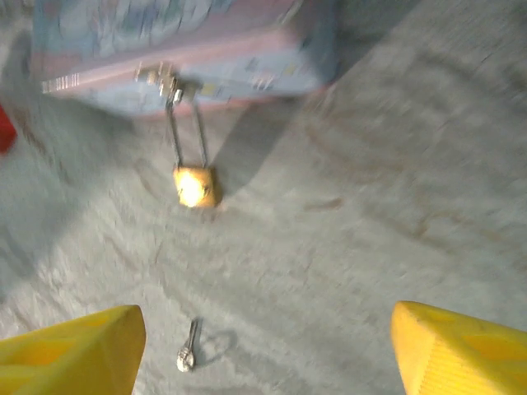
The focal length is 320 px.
> If the padlock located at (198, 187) slid a bit leftward in the camera's view, would the room between it and the gripper become larger or smaller?
larger
> To crop the key located at (185, 354) out of the photo while keeping the padlock, which edge should you trim from: top or bottom?
bottom
